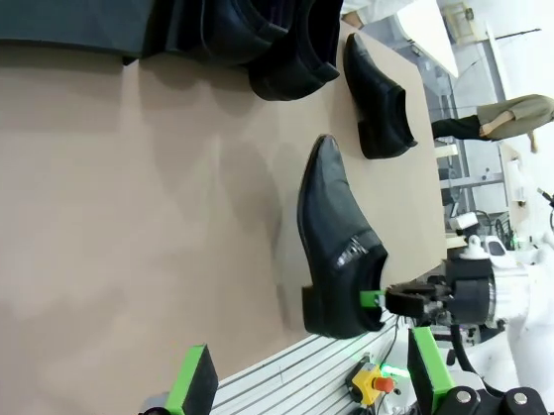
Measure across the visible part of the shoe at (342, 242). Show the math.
Real size ≈ 25.3 cm
Opposite edges: (336, 143), (348, 337)
Size in the image = √((348 - 336)² + (337 - 143)²) = 194 px
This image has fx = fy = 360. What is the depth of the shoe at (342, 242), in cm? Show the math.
Depth = focal length × real size / size in the image = 360 × 25.3 / 194 = 46.9 cm
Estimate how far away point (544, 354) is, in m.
0.41
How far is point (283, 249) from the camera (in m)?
0.51
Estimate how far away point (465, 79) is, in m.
3.66
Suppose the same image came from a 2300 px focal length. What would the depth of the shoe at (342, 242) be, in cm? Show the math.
Depth = focal length × real size / size in the image = 2300 × 25.3 / 194 = 299.9 cm
